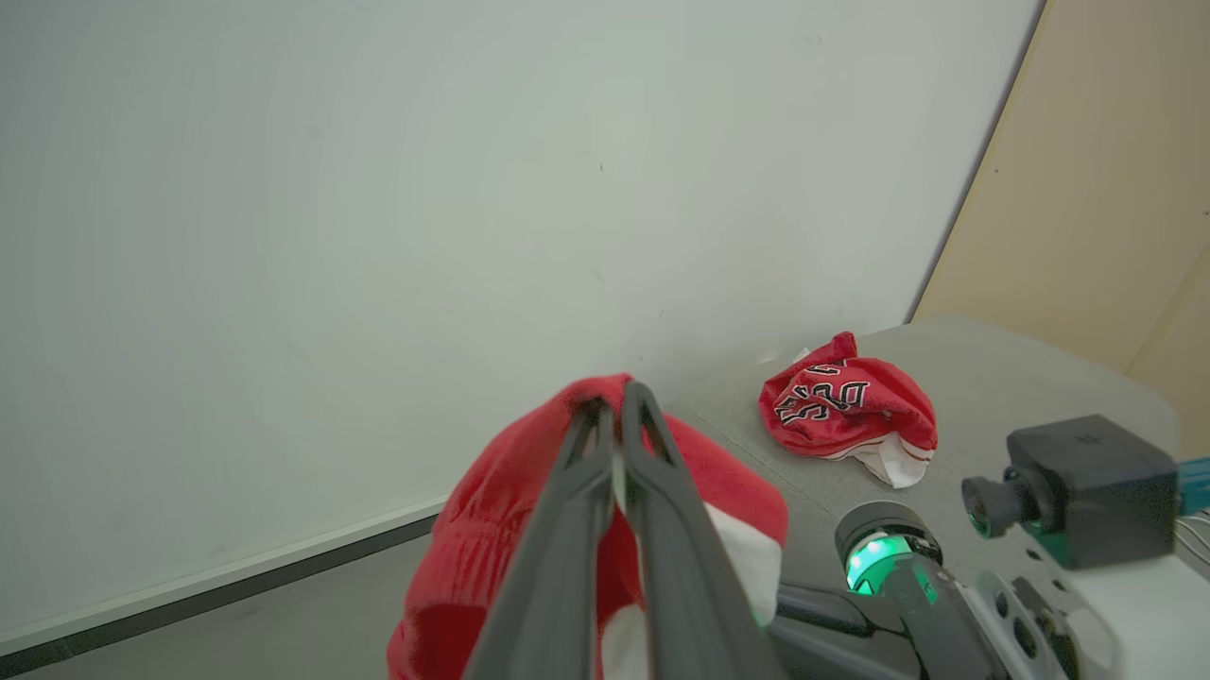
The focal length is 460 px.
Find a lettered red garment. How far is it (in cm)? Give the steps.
Position in the image: (846, 407)
Endpoints: (823, 457), (891, 364)
Size in the image = √((891 − 823)² + (457 − 364)²) = 115 px
Real size ≈ 12.9 cm
Depth = focal length × real size / size in the image = 460 × 12.9 / 115 = 51.6 cm
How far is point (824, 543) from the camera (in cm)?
48.6
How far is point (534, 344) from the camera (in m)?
0.75
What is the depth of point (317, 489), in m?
0.64
